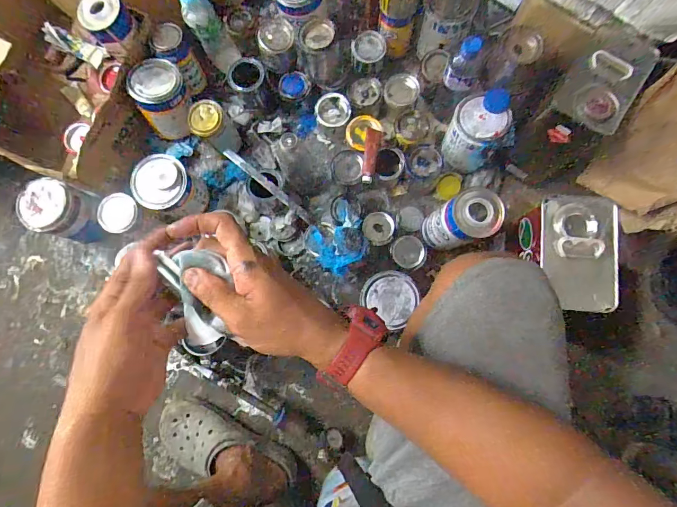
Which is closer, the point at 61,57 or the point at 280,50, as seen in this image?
the point at 280,50

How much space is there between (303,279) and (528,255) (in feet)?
1.403

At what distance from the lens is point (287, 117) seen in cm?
82.4

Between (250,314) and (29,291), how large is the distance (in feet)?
2.624

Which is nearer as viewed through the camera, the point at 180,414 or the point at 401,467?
the point at 401,467

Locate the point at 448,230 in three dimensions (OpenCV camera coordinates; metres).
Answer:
(0.184, -0.039, 0.647)

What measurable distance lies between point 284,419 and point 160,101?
0.668 meters

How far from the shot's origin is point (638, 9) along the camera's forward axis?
569 millimetres

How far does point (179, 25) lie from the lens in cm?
74.6

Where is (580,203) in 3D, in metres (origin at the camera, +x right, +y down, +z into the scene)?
(0.342, -0.071, 0.544)

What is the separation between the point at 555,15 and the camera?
2.070 ft

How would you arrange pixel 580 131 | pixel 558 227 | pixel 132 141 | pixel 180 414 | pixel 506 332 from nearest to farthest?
pixel 506 332
pixel 558 227
pixel 580 131
pixel 180 414
pixel 132 141

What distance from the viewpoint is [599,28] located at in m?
0.609

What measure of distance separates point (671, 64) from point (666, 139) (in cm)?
11.1

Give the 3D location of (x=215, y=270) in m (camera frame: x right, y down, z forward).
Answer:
(-0.105, 0.015, 0.328)

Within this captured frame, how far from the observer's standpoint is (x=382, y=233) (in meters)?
0.751

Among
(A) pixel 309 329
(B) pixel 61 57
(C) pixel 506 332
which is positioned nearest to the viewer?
(A) pixel 309 329

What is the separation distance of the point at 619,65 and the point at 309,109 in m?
0.540

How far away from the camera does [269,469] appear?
725 millimetres

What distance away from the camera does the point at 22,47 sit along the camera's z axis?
85.3cm

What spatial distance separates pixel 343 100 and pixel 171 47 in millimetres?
350

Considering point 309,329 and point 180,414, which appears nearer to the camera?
point 309,329

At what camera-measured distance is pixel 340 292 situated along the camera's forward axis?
807mm
